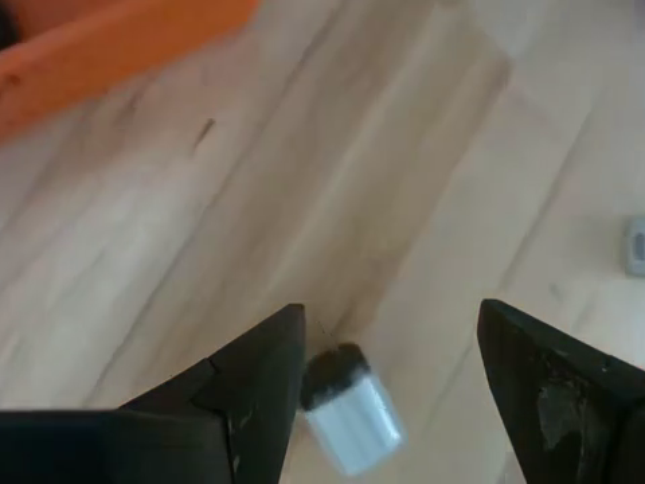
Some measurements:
From where the picture was taken, the small white plug block at pixel column 348, row 405 is about 14.4 cm away.
The distance between the camera and point column 324, row 456 comes out to 17.1 cm.
Point column 414, row 311 is at a depth of 17.9 cm.
